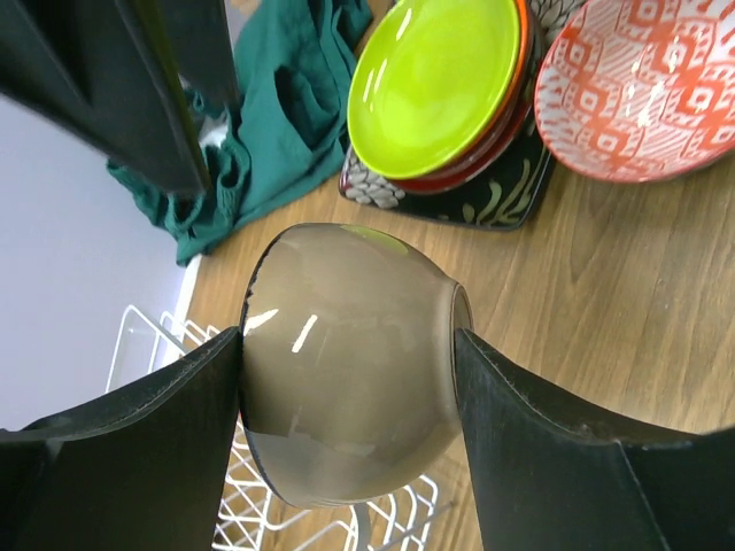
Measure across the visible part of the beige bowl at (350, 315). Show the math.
Actual size ≈ 9.0 cm
Edge pixels: (356, 226), (356, 502)
Size in pixels = 502 − 226 = 276 px
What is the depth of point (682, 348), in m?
0.241
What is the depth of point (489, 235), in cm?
33.1
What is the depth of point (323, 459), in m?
0.131
